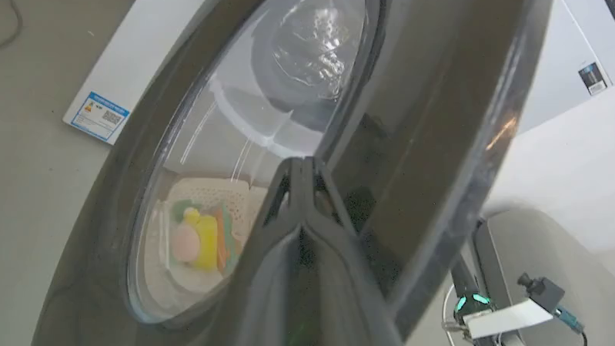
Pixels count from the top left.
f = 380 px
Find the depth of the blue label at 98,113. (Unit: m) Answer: I'd estimate 0.663m.
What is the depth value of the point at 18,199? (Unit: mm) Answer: It's about 591mm away.
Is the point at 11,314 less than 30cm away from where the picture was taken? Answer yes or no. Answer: No
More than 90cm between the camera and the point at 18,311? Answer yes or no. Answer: No
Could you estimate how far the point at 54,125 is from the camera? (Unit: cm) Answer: The point at 54,125 sits about 67.0cm away.
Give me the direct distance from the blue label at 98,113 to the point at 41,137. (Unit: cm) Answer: About 10.5cm.
